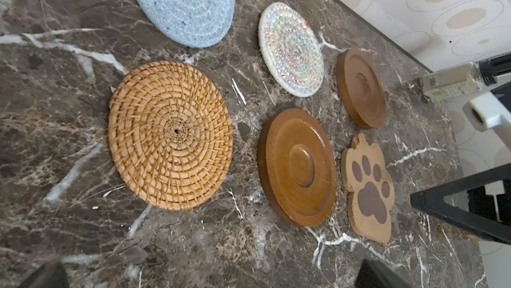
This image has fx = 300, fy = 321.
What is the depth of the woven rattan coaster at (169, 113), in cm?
21.2
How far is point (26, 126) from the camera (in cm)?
17.0
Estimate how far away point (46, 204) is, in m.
0.167
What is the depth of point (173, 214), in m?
0.212
